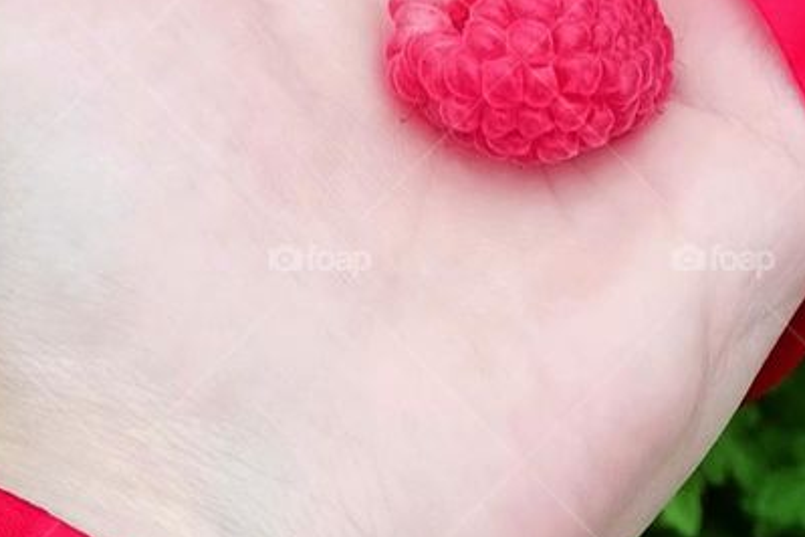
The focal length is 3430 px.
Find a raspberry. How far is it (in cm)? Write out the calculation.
Pixel: (529, 39)
Endpoints: (392, 21), (672, 55)
Apparent size = sqrt((672 - 392)^2 + (55 - 21)^2) = 282 px
Real size: about 3.3 cm
Distance from the camera = focal length * real size / apparent size = 3430 * 3.3 / 282 = 40.1 cm
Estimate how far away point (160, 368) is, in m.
0.39
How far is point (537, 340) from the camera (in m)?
0.40
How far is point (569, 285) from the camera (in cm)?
40.4
